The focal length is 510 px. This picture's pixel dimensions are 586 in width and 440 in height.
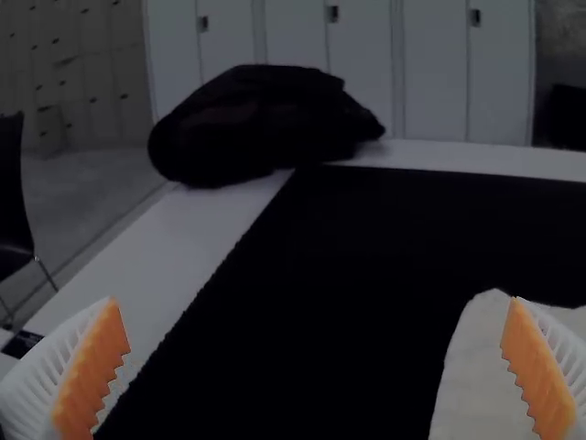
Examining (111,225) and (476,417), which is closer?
(476,417)

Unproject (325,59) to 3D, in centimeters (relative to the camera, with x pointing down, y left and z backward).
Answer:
(-117.6, -4.1, -333.3)

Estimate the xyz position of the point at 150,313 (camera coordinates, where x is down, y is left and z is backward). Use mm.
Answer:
(93, 186, -521)

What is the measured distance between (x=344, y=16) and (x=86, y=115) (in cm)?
237.7

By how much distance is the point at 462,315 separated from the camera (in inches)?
18.45

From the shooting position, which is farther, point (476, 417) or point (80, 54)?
point (80, 54)

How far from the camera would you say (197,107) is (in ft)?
3.057

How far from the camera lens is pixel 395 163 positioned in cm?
94.0

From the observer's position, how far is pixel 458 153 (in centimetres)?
99.4

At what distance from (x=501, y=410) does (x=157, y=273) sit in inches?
17.13

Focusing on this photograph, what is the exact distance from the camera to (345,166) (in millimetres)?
901

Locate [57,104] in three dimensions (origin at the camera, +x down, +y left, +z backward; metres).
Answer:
(-1.141, 2.398, -3.890)

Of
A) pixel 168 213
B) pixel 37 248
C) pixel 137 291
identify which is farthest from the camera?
pixel 37 248

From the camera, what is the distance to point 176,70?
11.698 feet

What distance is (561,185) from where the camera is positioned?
2.592 ft

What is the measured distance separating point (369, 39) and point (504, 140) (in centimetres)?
117.8

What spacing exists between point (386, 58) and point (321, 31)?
1.584 ft

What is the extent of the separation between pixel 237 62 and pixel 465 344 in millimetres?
3378

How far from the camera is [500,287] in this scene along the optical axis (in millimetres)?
516

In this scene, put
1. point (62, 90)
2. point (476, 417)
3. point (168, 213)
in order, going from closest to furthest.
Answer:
point (476, 417) < point (168, 213) < point (62, 90)

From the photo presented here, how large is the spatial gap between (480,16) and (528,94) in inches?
25.23

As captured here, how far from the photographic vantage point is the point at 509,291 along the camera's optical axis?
50.6 cm
